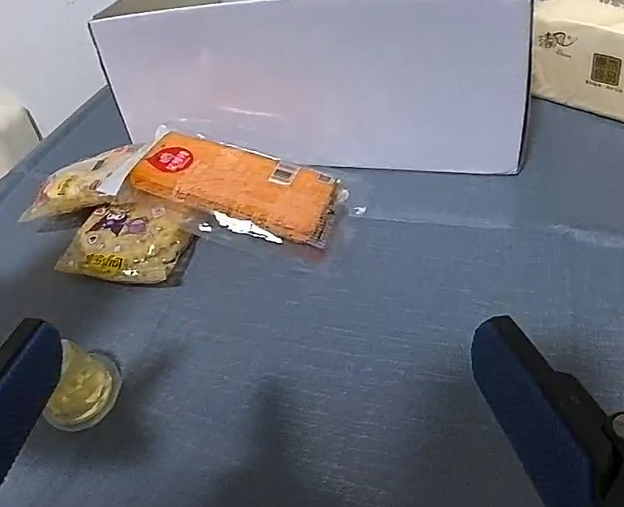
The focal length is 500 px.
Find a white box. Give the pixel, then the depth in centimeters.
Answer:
(320, 90), 29.0 centimeters

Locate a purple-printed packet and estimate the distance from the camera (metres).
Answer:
(126,248), 0.275 metres

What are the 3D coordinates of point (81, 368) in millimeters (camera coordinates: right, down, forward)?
(-111, 60, 221)

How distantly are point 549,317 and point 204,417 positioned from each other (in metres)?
0.171

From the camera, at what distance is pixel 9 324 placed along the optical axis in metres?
0.264

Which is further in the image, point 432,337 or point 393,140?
point 393,140

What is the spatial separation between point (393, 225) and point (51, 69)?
69.5 centimetres

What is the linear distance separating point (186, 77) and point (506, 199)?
0.722ft

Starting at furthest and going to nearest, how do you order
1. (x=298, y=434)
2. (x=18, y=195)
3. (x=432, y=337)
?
1. (x=18, y=195)
2. (x=432, y=337)
3. (x=298, y=434)

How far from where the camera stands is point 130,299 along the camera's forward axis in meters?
0.270

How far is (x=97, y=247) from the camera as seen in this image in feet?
0.914

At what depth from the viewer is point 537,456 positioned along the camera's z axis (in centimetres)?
8.1

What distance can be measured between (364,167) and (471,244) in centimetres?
9.6

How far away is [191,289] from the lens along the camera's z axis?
0.889 feet

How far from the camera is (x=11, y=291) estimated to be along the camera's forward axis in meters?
0.283

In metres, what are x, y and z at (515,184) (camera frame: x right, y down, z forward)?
(0.130, -0.040, 0.296)

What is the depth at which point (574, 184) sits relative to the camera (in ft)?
0.946

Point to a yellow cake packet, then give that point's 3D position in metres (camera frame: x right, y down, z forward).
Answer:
(82, 183), at (-0.149, -0.043, 0.296)

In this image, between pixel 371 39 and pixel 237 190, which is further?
pixel 237 190

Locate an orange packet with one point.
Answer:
(239,191)

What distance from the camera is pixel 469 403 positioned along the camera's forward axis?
0.677 ft

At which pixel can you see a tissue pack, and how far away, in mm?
[611, 66], 296 mm

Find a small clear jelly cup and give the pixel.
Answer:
(86,389)
